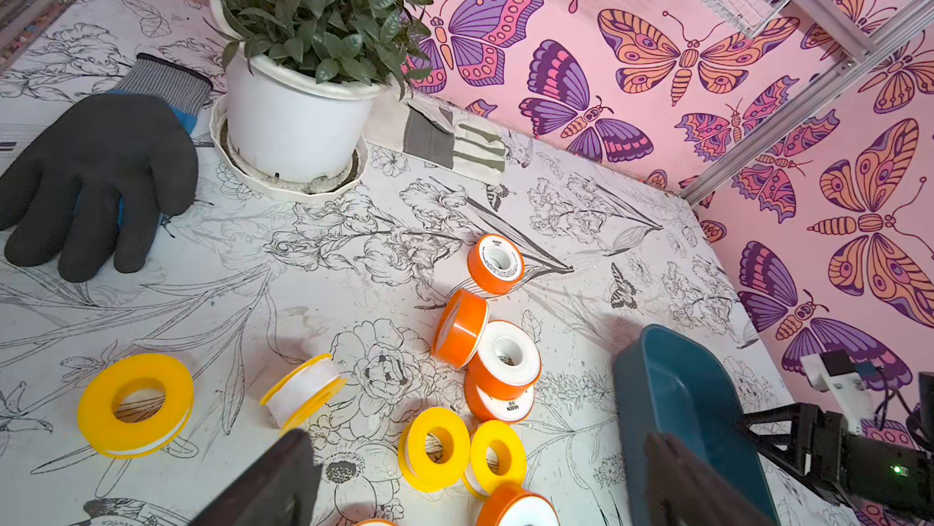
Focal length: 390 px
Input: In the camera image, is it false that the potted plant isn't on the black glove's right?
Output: yes
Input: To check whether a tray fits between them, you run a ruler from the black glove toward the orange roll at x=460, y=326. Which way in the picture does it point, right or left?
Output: right
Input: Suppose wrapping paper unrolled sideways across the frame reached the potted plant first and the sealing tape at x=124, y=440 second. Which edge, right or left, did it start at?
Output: right
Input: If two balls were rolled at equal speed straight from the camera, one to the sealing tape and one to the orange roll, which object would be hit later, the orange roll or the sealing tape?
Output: the orange roll
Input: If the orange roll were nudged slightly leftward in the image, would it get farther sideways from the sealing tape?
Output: no
